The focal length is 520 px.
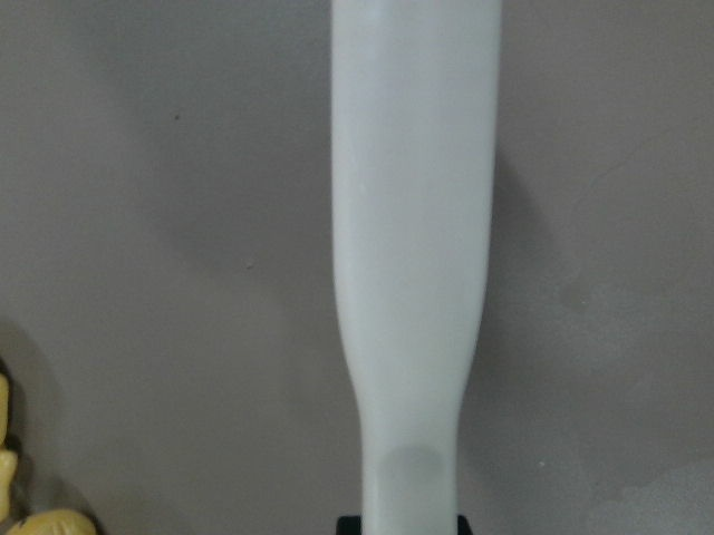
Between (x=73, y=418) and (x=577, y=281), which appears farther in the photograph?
(x=73, y=418)

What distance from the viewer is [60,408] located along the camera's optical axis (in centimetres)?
33.8

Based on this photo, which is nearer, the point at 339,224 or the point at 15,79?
the point at 339,224

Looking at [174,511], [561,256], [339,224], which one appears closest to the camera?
[339,224]

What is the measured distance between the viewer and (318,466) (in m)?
0.315

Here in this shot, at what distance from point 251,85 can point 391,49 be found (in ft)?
0.664

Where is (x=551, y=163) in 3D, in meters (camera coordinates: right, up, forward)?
(0.101, 0.054, 0.270)

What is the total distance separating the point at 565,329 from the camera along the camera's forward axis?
0.281 m

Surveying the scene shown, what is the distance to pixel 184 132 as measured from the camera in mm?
299

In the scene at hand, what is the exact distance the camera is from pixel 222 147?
0.974ft

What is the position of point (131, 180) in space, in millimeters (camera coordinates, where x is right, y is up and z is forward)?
(-136, 51, 309)

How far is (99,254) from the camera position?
1.046 ft

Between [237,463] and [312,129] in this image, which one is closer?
[312,129]

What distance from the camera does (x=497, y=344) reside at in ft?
0.945

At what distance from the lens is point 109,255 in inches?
12.51

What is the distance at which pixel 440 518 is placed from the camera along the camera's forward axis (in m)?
0.125

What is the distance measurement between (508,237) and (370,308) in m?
0.182

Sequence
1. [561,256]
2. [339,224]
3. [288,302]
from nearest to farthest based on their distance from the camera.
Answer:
[339,224] < [561,256] < [288,302]

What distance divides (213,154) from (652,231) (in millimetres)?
242

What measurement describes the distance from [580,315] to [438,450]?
0.187m

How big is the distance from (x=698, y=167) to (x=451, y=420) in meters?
0.220

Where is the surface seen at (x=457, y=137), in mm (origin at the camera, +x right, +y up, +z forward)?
(21, 27, 110)

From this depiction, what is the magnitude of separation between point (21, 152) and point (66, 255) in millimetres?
69
